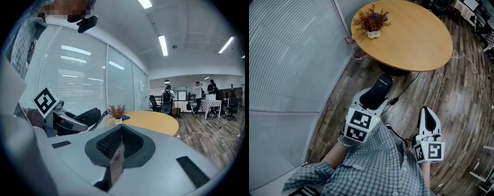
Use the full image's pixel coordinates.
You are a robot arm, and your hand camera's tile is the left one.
What depth does the camera see the telephone seen at [86, 114] at? Answer in metres.
Somewhere near 0.19 meters.

What depth does the camera see the point at [144, 66] at? Answer in metres.
Somewhere near 2.95 meters.

What depth does the camera see the point at [145, 52] at? Answer in metres.
Somewhere near 2.61 meters.

